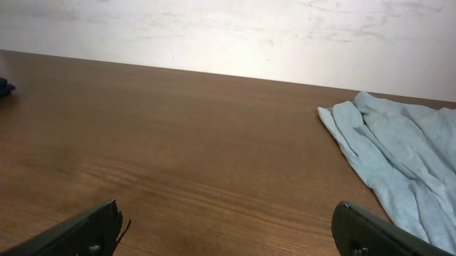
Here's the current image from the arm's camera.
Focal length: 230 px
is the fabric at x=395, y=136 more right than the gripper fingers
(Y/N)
Y
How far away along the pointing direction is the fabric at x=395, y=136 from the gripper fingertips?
Close to 10.7 in.
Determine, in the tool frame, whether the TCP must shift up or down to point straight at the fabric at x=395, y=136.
You'd move down.
